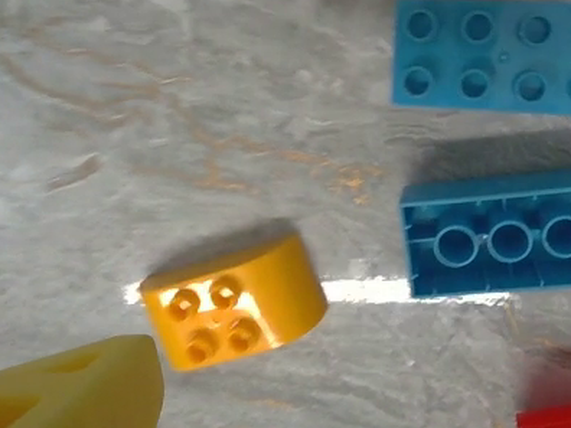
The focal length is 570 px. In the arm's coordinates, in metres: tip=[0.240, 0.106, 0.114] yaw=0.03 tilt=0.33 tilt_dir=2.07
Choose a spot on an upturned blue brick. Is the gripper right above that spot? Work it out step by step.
Upturned blue brick: pixel (514, 234)
Spot straight below the gripper: (410, 222)
Offset right in the image: about 0.031 m
Offset up in the image: about -0.006 m
Image right, in the arm's axes = (cos(yaw), sin(yaw)) = (cos(0.03), sin(0.03)) = (1.000, 0.030)
Image up, in the arm's axes = (-sin(yaw), cos(yaw)) = (-0.030, 1.000)
Move = offset right * image right + offset up * image up = 0.031 * (1.000, 0.030) + (-0.006) * (-0.030, 1.000) = (0.031, -0.005) m
Goal = tip + move = (0.240, 0.106) + (0.031, -0.005) = (0.271, 0.101) m
Length of the move = sqrt(0.031^2 + (-0.005)^2) = 0.031 m
Lined up (within 0.02 m)? 0.031 >= 0.02, so no
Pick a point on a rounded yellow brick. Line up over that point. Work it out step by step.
Rounded yellow brick: pixel (237, 303)
Spot straight below the gripper: (410, 222)
Offset right in the image: about -0.059 m
Offset up in the image: about -0.030 m
Image right, in the arm's axes = (cos(yaw), sin(yaw)) = (cos(0.03), sin(0.03)) = (1.000, 0.030)
Image up, in the arm's axes = (-sin(yaw), cos(yaw)) = (-0.030, 1.000)
Move = offset right * image right + offset up * image up = -0.059 * (1.000, 0.030) + (-0.030) * (-0.030, 1.000) = (-0.058, -0.032) m
Goal = tip + move = (0.240, 0.106) + (-0.058, -0.032) = (0.182, 0.074) m
Length of the move = sqrt((-0.058)^2 + (-0.032)^2) = 0.066 m
Lined up before the move (within 0.02 m)? 0.066 >= 0.02, so no
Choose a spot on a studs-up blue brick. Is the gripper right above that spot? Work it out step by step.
Studs-up blue brick: pixel (505, 56)
Spot straight below the gripper: (410, 222)
Offset right in the image: about 0.027 m
Offset up in the image: about 0.048 m
Image right, in the arm's axes = (cos(yaw), sin(yaw)) = (cos(0.03), sin(0.03)) = (1.000, 0.030)
Image up, in the arm's axes = (-sin(yaw), cos(yaw)) = (-0.030, 1.000)
Move = offset right * image right + offset up * image up = 0.027 * (1.000, 0.030) + 0.048 * (-0.030, 1.000) = (0.026, 0.049) m
Goal = tip + move = (0.240, 0.106) + (0.026, 0.049) = (0.266, 0.155) m
Length of the move = sqrt(0.026^2 + 0.049^2) = 0.055 m
Lined up (within 0.02 m)? 0.055 >= 0.02, so no
